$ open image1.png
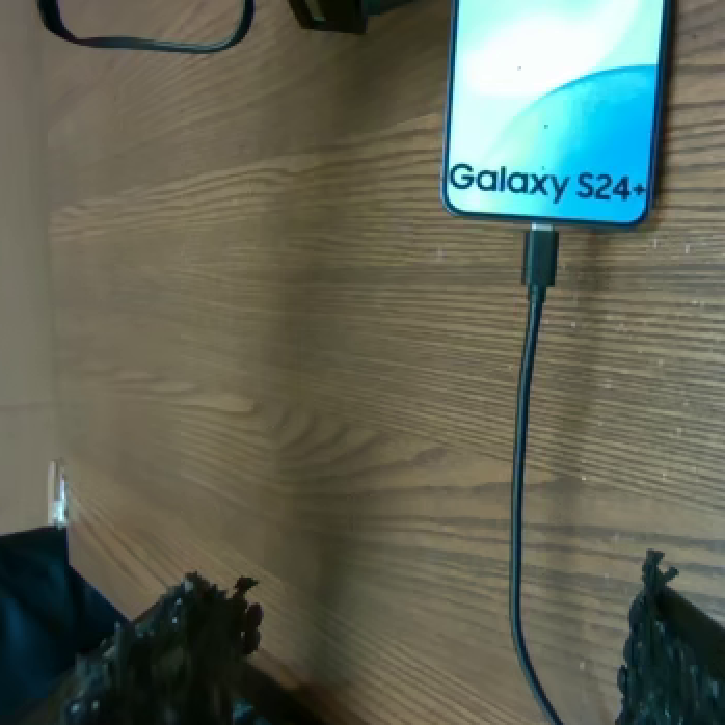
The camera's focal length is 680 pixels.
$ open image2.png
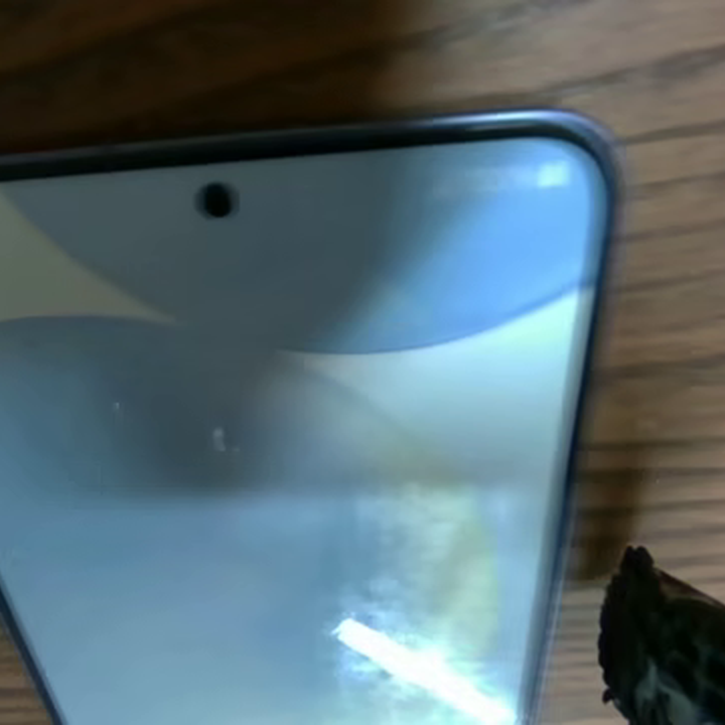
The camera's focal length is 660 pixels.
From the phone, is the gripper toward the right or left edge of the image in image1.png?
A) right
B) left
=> B
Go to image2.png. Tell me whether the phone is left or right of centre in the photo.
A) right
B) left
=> B
